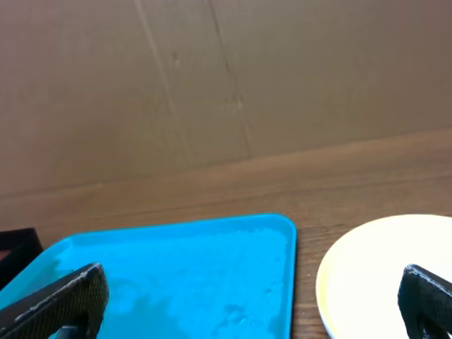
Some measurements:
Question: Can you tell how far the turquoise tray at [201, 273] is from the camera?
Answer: 37.2 cm

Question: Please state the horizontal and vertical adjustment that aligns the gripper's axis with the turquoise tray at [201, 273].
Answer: left 6.3 cm / down 20.0 cm

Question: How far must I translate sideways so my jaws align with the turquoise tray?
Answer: left 6.3 cm

